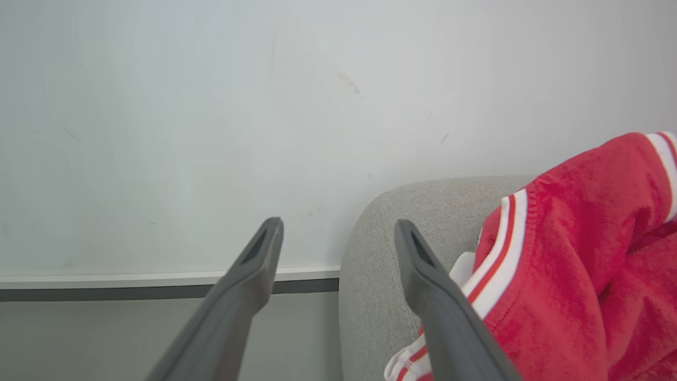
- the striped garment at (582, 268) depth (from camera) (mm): 131
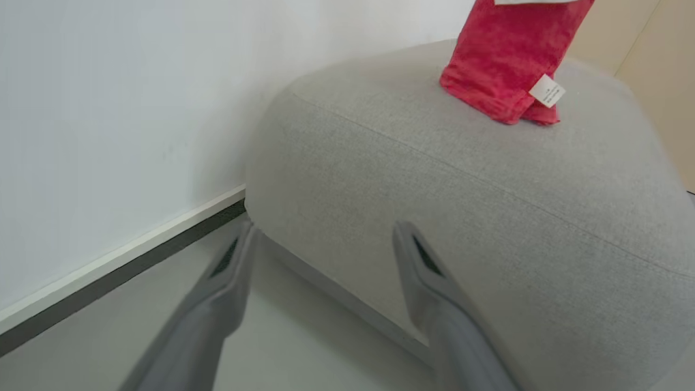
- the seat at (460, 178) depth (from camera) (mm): 365
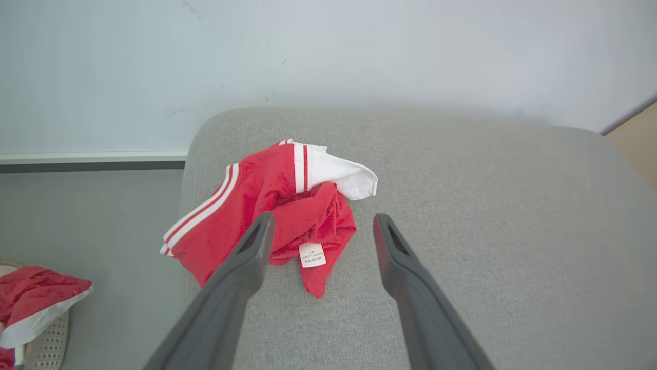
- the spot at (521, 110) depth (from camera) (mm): 589
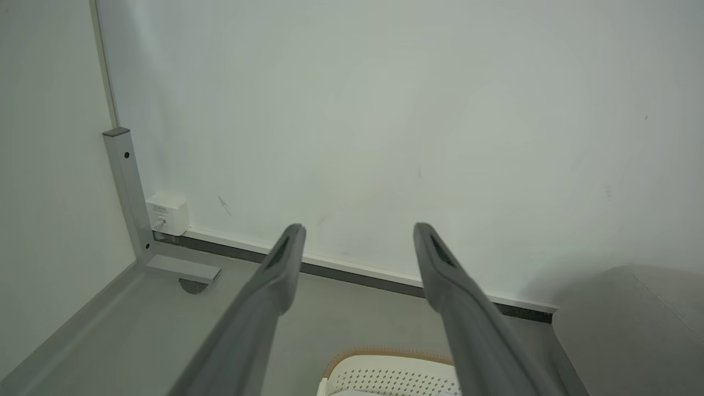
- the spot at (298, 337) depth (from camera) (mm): 631
